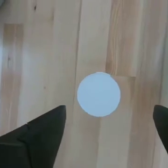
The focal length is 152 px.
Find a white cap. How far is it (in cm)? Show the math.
Position in the image: (99, 93)
Edge pixels: (83, 79), (114, 110)
Span in pixels = sqrt((114 - 83)^2 + (110 - 79)^2) = 44 px
Actual span: about 4.6 cm
Depth = focal length * actual span / span in pixels = 152 * 4.6 / 44 = 15.9 cm
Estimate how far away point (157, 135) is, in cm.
21.7
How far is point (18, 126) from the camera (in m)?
0.257
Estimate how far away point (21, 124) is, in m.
0.255
